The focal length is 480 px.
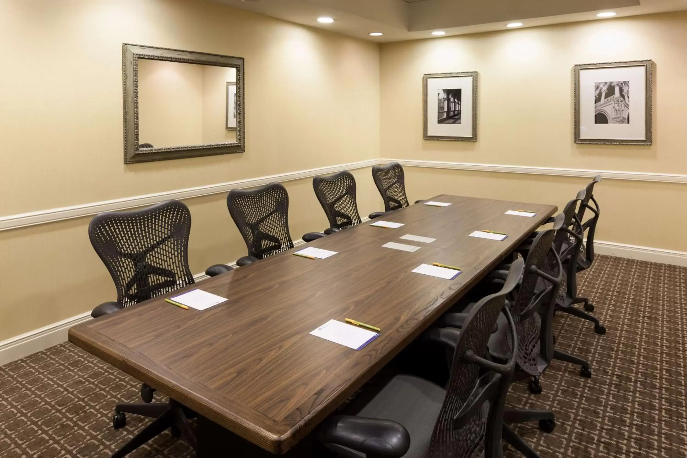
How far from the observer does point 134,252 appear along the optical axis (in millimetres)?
2283

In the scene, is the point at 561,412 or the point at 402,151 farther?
the point at 402,151

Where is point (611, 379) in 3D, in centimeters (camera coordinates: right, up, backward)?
(150, -84, -270)

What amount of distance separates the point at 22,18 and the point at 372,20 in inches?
115

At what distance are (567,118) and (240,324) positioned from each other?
14.6 feet

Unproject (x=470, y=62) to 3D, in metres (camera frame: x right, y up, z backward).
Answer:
(1.42, 1.87, -5.42)

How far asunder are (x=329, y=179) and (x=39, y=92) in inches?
75.3

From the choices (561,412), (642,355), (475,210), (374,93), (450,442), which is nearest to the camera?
(450,442)

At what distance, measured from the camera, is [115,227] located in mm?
2223

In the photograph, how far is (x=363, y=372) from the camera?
4.61 feet

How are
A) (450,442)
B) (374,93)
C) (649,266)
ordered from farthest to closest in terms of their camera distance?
1. (374,93)
2. (649,266)
3. (450,442)

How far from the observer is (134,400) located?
251 centimetres

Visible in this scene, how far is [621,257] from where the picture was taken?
4.88 meters

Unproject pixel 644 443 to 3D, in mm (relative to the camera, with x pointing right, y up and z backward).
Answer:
(1351, -964, -2166)

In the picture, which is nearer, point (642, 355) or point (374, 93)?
point (642, 355)

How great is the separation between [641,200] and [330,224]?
10.3 feet

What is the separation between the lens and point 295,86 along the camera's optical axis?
188 inches

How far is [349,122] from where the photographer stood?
5641 millimetres

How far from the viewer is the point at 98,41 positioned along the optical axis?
10.2 ft

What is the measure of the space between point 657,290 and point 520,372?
278 cm

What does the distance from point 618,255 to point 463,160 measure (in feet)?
6.27

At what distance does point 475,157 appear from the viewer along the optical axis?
5559mm

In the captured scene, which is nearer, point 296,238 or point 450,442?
point 450,442
